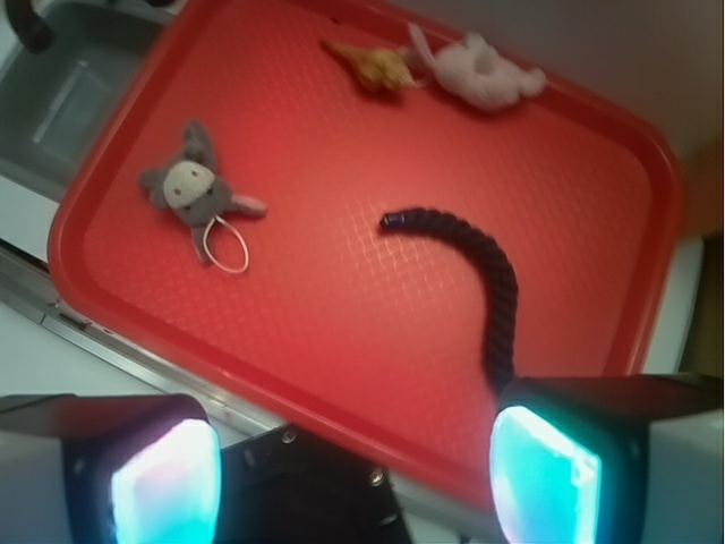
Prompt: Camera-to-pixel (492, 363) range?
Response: Approx. 23.7cm

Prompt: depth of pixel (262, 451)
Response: Approx. 22.8cm

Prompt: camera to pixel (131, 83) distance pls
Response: Approx. 27.0cm

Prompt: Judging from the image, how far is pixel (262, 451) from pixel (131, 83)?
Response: Approx. 28.1cm

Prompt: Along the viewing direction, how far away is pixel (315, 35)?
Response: Approx. 28.5cm

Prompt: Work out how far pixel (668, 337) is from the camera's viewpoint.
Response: Approx. 25.0cm

